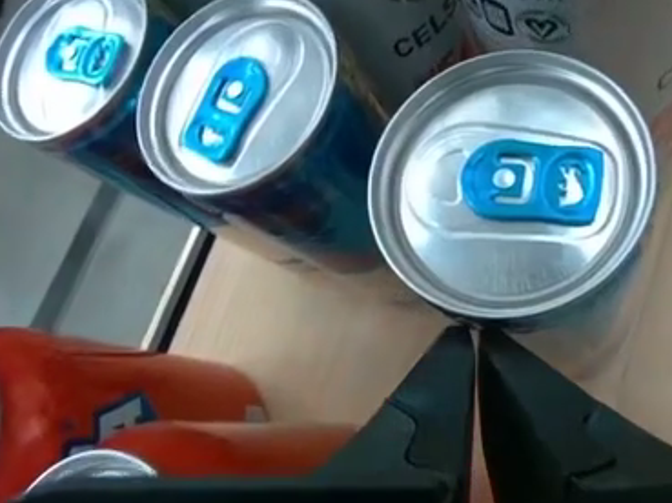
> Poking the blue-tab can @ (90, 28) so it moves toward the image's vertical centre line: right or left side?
Left
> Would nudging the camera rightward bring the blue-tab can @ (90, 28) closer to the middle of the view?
No
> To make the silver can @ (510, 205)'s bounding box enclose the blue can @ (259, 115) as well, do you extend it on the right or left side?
Left
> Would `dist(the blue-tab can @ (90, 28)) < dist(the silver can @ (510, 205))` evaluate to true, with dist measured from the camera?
No
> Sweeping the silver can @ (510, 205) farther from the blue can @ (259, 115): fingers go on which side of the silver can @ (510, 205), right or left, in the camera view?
Left
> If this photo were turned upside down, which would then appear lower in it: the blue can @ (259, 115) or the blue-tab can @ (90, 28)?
The blue-tab can
